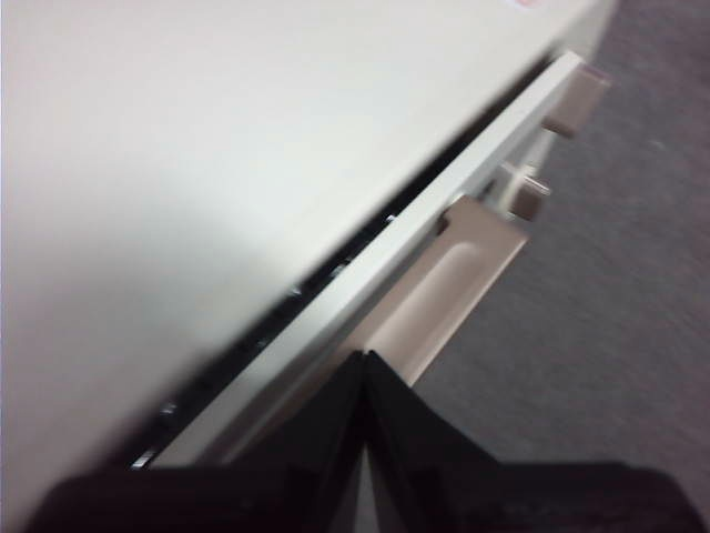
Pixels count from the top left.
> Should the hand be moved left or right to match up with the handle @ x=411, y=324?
right
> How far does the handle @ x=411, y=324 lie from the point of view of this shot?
approx. 135 mm
